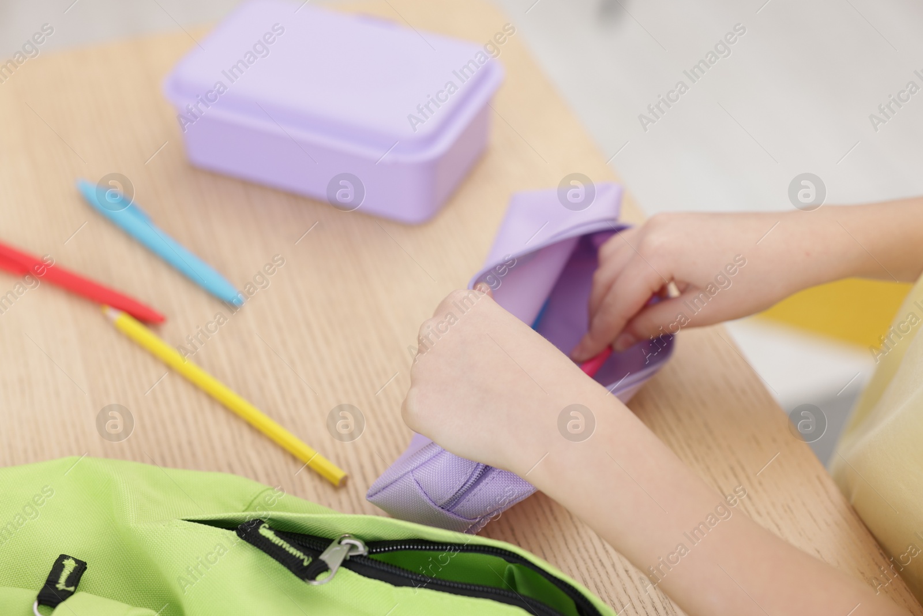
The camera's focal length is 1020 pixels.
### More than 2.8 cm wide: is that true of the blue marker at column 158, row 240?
no

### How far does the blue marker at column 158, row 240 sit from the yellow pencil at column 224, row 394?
12 cm

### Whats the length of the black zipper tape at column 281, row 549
4 cm

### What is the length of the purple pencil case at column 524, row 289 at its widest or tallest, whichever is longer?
20 cm

